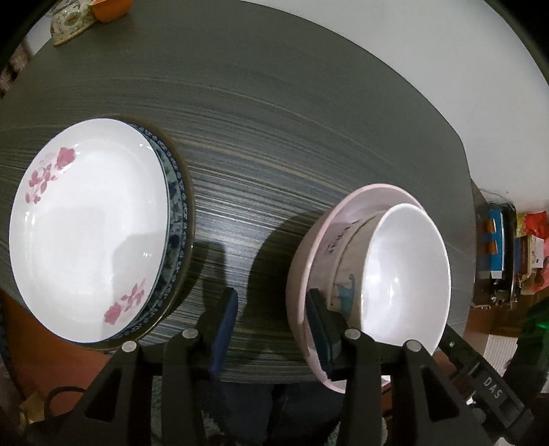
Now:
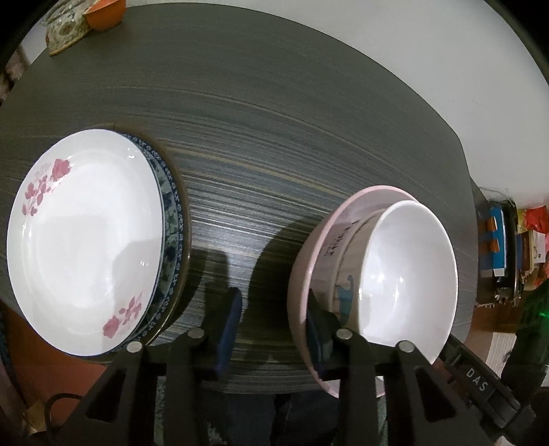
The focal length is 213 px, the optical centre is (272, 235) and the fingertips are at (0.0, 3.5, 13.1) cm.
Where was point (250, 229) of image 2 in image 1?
[253, 219]
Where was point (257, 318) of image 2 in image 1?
[255, 307]
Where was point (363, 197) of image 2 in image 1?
[363, 195]
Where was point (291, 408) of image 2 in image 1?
[287, 399]
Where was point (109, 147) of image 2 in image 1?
[115, 136]
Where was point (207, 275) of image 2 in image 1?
[209, 264]
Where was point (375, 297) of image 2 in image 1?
[372, 294]
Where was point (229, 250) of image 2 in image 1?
[230, 240]
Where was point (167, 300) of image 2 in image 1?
[170, 287]
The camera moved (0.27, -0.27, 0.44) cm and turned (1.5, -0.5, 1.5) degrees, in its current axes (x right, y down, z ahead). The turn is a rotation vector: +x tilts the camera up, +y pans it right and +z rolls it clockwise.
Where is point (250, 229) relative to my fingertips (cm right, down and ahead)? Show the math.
Match in image 1: (253, 219)
Lens distortion: small
With the camera's turn undone = (253, 219) rotated by (-1.5, 0.5, -1.5) degrees = (255, 225)
Parallax in x = 255 − 250 = 5 px, too small to triangulate
Estimated depth ≈ 17.8 cm
Right of the camera = (x − centre x) × depth / focal length = (250 − 272) × 17.8 / 213 = -1.8 cm
Down from the camera = (y − centre y) × depth / focal length = (229 − 235) × 17.8 / 213 = -0.5 cm
From the fingertips = (right, down, depth) − fingertips = (-1.8, -0.5, 17.8) − (0.0, 3.5, 13.1) = (-1.8, -4.0, 4.7) cm
If I closed now, would that point be between the fingertips? no
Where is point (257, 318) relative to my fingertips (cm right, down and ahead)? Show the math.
Match in image 1: (255, 307)
Lens distortion: small
With the camera's turn undone = (255, 307) rotated by (-1.5, 0.5, -1.5) degrees = (259, 314)
Parallax in y = 314 − 318 = -4 px, too small to triangulate
Estimated depth ≈ 17.1 cm
Right of the camera ≈ -1.3 cm
Down from the camera ≈ 7.0 cm
From the fingertips = (right, down, depth) − fingertips = (-1.3, 7.0, 17.1) − (0.0, 3.5, 13.1) = (-1.3, 3.5, 4.0) cm
If I closed now, would that point be between the fingertips? no
